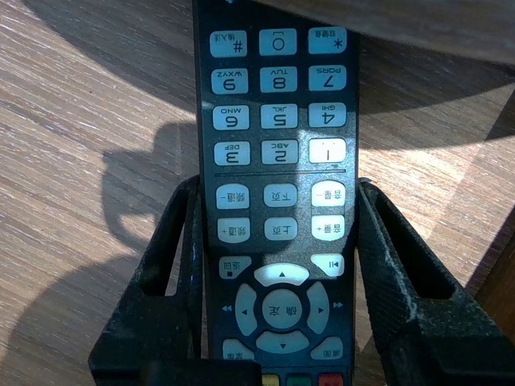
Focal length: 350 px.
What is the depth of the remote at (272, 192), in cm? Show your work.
Actual size ≈ 4.0 cm
Opposite edges: (201, 192), (355, 192)
Size in the image = 355 - 201 = 154 px
Distance from the camera = focal length * actual size / size in the image = 350 * 4.0 / 154 = 9.1 cm
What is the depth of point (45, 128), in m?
0.134
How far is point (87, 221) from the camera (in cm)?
13.8
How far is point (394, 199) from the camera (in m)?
0.126
